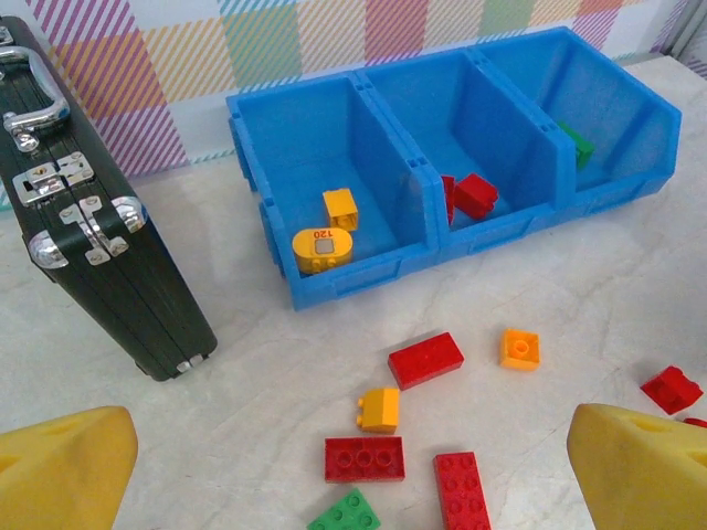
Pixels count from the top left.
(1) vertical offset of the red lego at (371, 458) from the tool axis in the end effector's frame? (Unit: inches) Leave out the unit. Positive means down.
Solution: 8.6
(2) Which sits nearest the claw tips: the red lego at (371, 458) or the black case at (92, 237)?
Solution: black case
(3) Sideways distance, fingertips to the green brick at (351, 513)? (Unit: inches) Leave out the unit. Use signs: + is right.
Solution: 0.1
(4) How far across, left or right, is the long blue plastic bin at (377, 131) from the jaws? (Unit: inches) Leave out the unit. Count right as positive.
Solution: 1.3
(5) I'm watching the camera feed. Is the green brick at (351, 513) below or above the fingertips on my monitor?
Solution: below
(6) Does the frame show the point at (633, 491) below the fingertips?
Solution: yes
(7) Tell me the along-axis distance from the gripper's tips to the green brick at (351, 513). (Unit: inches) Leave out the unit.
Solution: 5.7
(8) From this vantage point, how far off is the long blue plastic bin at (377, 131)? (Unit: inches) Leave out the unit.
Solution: 18.2
